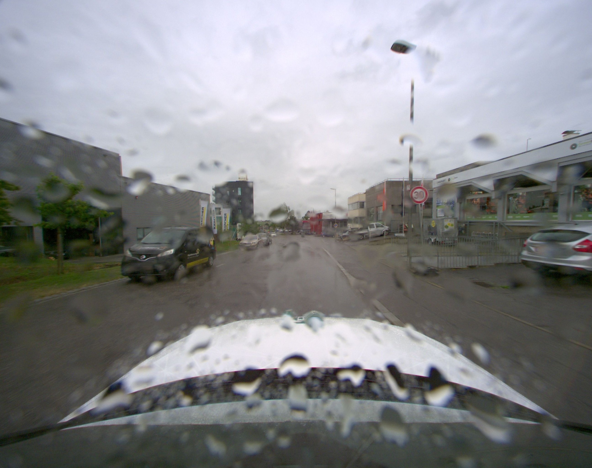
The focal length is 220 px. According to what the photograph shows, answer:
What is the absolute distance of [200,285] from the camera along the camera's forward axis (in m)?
6.47

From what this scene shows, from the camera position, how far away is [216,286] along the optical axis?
6354 mm

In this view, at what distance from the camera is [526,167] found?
13660 millimetres

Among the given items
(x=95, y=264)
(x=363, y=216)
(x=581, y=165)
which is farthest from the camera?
(x=363, y=216)

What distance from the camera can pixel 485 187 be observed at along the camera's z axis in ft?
51.7

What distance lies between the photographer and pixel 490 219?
54.6ft

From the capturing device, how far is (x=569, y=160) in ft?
34.2

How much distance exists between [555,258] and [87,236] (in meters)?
34.1

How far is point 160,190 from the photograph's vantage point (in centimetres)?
2656

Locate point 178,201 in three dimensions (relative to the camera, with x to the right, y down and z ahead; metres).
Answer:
(-16.33, -4.15, 29.64)

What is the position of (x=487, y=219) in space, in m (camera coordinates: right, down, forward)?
(14.30, -0.99, 16.86)

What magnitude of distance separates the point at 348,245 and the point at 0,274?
907 inches

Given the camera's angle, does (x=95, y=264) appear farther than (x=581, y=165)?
Yes

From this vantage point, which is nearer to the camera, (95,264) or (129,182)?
(95,264)

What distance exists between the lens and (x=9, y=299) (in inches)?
199

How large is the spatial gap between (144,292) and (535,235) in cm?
1174

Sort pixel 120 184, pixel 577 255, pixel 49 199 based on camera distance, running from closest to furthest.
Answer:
pixel 577 255
pixel 49 199
pixel 120 184

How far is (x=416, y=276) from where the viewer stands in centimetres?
730

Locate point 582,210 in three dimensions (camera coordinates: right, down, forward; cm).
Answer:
(1516, -119, 1187)

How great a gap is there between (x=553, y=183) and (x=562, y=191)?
0.63 meters

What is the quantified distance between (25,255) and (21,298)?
13324 millimetres

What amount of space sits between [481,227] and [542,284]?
1377cm

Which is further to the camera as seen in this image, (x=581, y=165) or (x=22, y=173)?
(x=22, y=173)
